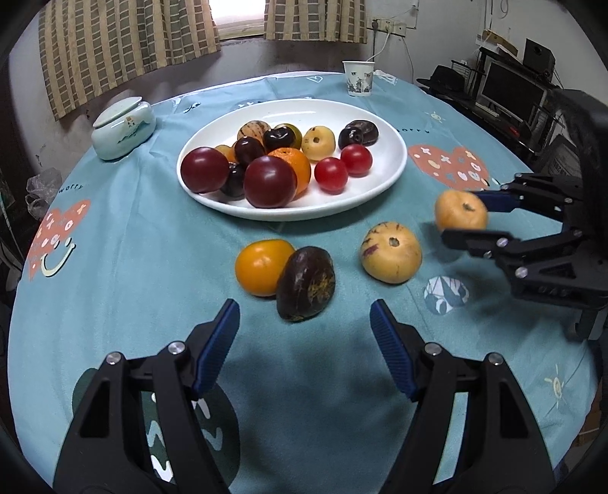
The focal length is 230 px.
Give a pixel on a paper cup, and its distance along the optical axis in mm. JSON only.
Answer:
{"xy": [358, 78], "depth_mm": 401}

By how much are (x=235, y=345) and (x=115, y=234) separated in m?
0.180

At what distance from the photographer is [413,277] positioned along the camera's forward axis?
0.541 ft

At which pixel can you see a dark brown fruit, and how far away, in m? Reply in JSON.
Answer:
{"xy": [306, 283], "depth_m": 0.125}

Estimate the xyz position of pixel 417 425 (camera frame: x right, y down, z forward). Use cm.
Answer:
(3.0, 4.8, 4.1)

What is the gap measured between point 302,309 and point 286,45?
3.752 feet

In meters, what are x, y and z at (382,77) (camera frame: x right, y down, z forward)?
(0.235, -0.486, 0.543)

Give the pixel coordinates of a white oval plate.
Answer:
[384, 179]

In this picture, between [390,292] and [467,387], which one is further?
[390,292]

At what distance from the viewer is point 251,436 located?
0.313 feet

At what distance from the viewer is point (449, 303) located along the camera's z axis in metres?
0.151

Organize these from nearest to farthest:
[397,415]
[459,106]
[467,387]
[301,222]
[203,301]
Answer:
1. [467,387]
2. [397,415]
3. [203,301]
4. [301,222]
5. [459,106]

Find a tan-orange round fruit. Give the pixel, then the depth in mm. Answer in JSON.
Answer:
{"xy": [461, 211], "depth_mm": 141}

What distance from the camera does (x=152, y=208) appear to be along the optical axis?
0.689 ft

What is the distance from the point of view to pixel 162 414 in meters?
0.041

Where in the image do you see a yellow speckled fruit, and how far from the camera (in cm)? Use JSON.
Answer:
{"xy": [391, 252], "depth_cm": 14.8}

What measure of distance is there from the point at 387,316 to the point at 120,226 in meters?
0.259

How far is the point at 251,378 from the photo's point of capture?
12.0cm

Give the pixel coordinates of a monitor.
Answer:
(509, 89)

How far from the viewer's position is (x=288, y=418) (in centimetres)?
10.4

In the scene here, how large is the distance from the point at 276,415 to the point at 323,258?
99mm

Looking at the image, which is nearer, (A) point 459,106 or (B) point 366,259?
(B) point 366,259

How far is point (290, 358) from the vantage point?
0.129 meters
